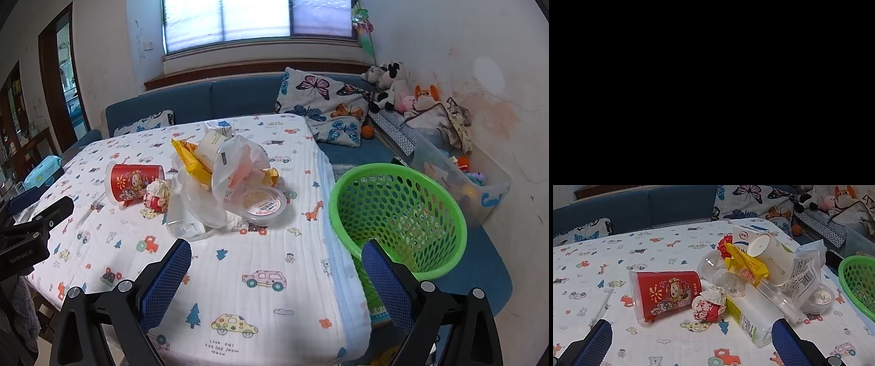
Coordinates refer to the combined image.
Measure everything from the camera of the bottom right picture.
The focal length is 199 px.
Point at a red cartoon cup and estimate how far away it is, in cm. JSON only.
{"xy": [666, 296], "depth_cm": 30.4}
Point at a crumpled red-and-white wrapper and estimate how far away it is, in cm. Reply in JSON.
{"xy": [708, 307], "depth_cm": 29.4}
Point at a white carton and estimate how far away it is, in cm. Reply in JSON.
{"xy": [747, 319], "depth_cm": 27.4}
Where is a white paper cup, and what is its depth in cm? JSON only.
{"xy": [769, 256], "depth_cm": 29.5}
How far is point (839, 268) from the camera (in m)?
0.379
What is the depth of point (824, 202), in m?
1.080
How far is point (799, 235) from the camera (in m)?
1.247
